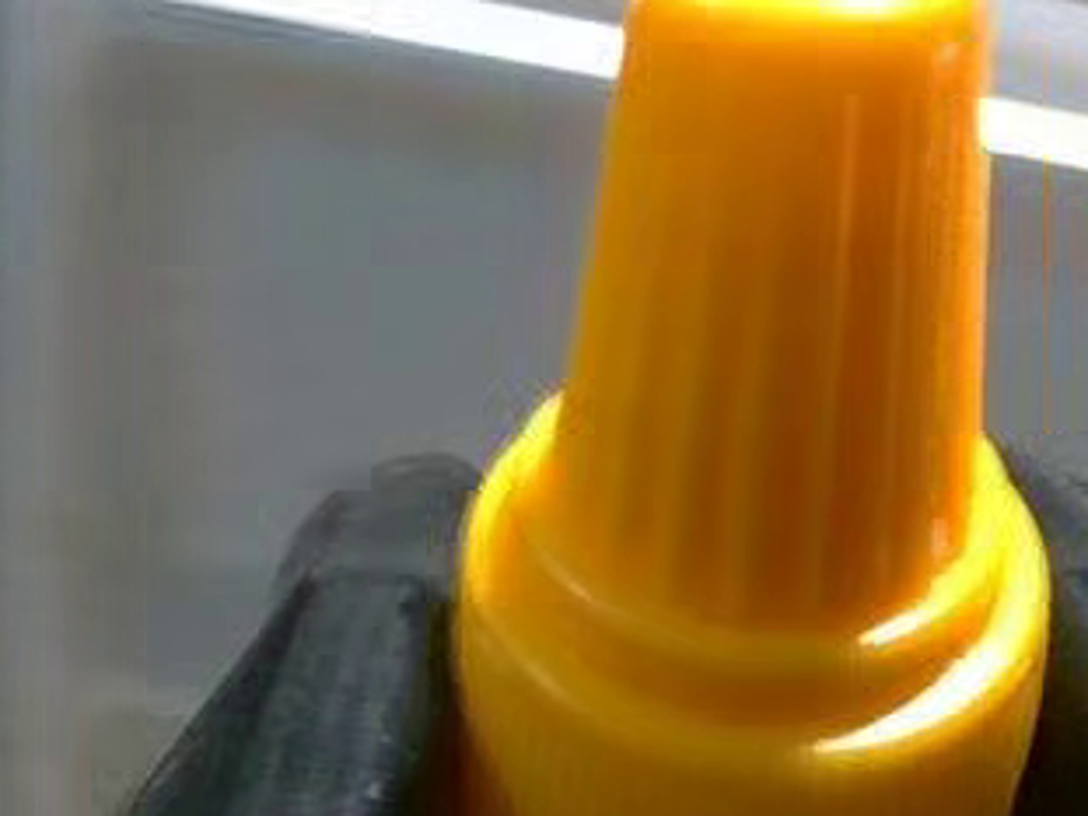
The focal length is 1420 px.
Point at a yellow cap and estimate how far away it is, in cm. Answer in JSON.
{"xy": [753, 618], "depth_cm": 6.0}
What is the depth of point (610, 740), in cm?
6.2
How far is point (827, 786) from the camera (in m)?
0.06
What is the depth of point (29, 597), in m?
0.39
